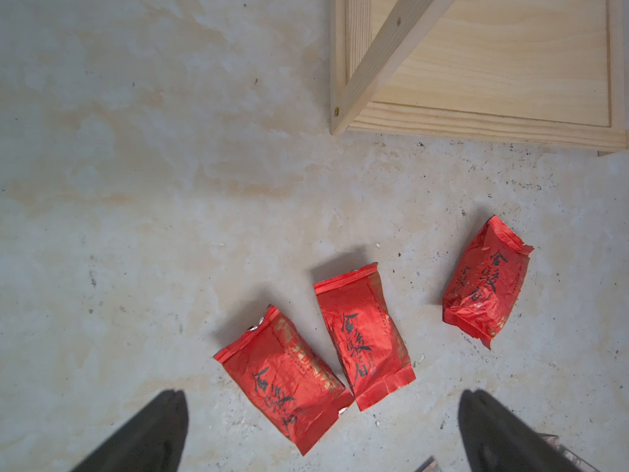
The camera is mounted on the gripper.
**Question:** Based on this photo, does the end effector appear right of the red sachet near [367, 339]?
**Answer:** No

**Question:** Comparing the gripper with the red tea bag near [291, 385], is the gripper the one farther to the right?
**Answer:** Yes

